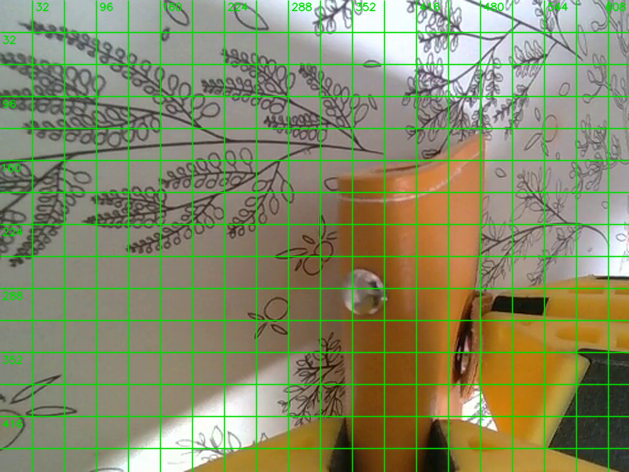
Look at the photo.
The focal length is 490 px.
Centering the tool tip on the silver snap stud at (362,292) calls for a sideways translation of 0.5 centimeters left.
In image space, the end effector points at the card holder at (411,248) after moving up.
